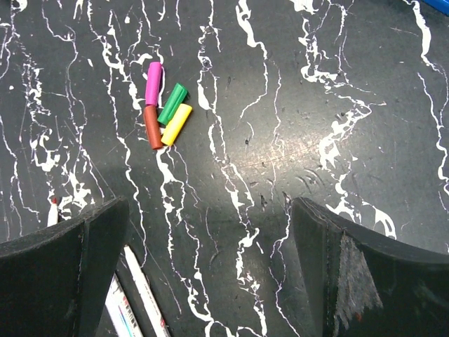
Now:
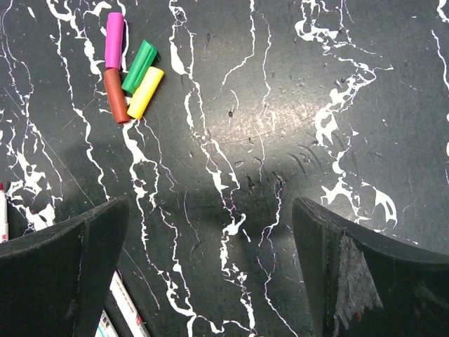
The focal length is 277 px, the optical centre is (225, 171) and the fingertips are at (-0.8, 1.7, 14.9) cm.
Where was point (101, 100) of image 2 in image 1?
[140, 130]
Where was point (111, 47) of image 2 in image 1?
[151, 88]
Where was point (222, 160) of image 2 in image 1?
[239, 181]
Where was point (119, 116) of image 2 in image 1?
[154, 143]
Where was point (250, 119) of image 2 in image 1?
[263, 146]
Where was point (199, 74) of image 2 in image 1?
[221, 109]
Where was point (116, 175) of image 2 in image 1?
[149, 193]
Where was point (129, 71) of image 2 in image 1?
[164, 107]
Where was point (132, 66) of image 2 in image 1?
[167, 103]
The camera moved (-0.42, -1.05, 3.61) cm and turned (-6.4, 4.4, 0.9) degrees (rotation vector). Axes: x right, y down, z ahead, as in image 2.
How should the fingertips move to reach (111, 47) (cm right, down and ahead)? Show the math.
Same point in image 1: (151, 88)
Lens distortion: small, but the parallax is too slight for a reliable depth
Depth ≈ 21.2 cm
Right of the camera = (x - centre x) * depth / focal length = (111 - 225) * 21.2 / 277 = -8.7 cm
Down from the camera = (y - centre y) * depth / focal length = (47 - 171) * 21.2 / 277 = -9.5 cm
From the fingertips = (right, down, depth) - fingertips = (-8.7, -9.5, 21.2) - (-0.8, 1.7, 14.9) = (-7.9, -11.2, 6.3) cm
Would the fingertips close on that exact spot? no
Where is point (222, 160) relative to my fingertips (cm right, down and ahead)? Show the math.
Same point in image 1: (239, 181)
Lens distortion: small
Without the rotation = (239, 181) rotated by (6.4, -4.4, -0.9) degrees = (218, 150)
Shift in y = 150 - 160 = -10 px
Pixels from centre = 150 - 171 = -21 px
Depth = (focal length * move down - pixels from centre * move ahead) / shift = (277 * (-1.05) - (-21) * 3.61) / (-10) = (-290.85 - (-75.81)) / (-10) = -215.04 / (-10) = 21.5 cm
Right of the camera = (x - centre x) * depth / focal length = (222 - 225) * 21.5 / 277 = -0.2 cm
Down from the camera = (y - centre y) * depth / focal length = (160 - 171) * 21.5 / 277 = -0.9 cm
From the fingertips = (right, down, depth) - fingertips = (-0.2, -0.9, 21.5) - (-0.8, 1.7, 14.9) = (0.6, -2.6, 6.6) cm
Would the fingertips close on that exact spot? no
